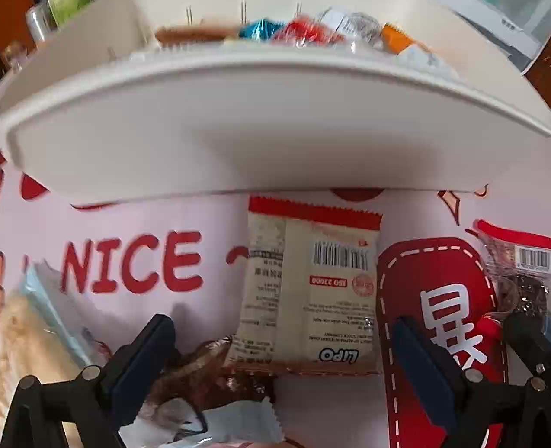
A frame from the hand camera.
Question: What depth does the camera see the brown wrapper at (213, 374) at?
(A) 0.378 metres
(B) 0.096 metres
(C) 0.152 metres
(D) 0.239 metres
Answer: (B) 0.096 metres

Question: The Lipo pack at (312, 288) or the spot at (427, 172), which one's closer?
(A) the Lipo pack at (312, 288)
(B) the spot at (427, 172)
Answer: (A) the Lipo pack at (312, 288)

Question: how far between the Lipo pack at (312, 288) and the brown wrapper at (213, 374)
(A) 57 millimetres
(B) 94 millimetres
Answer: (A) 57 millimetres

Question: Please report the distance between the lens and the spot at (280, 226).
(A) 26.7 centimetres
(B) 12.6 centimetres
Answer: (B) 12.6 centimetres

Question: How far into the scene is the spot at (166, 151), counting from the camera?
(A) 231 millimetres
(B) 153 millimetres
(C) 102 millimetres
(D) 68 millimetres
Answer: (C) 102 millimetres

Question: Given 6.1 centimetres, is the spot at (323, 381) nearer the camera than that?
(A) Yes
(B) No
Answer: (B) No

